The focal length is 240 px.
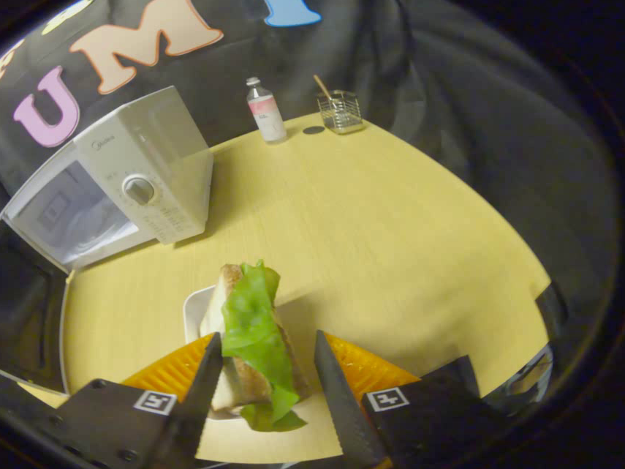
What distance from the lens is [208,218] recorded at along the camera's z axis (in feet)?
1.193

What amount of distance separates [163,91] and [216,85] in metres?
0.225

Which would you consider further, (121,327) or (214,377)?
(121,327)

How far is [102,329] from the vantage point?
9.15 inches

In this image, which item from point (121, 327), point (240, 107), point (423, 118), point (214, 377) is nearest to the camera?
point (214, 377)

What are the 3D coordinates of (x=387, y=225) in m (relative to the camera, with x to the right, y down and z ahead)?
(0.098, -0.013, 0.294)

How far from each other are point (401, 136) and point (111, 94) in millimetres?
932

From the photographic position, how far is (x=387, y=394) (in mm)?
67

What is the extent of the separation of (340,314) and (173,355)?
0.168 meters

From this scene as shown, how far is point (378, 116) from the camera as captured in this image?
2.224ft

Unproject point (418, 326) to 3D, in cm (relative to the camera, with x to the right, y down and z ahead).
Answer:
(11.1, 10.0, 20.0)

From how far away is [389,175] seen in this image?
0.362 metres

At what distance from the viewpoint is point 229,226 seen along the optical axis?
340 millimetres

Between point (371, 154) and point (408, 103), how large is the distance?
470 mm

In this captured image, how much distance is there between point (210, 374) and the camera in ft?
0.296

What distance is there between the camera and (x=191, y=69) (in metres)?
0.389

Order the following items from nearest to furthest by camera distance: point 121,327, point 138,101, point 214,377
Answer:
point 214,377, point 138,101, point 121,327

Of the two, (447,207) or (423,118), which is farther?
(423,118)

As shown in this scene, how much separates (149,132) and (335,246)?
0.958 ft

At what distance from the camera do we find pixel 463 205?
11.64 inches

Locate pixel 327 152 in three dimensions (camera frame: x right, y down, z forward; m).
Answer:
(0.036, -0.183, 0.439)

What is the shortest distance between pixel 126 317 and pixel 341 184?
414 millimetres

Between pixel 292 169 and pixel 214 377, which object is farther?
pixel 292 169
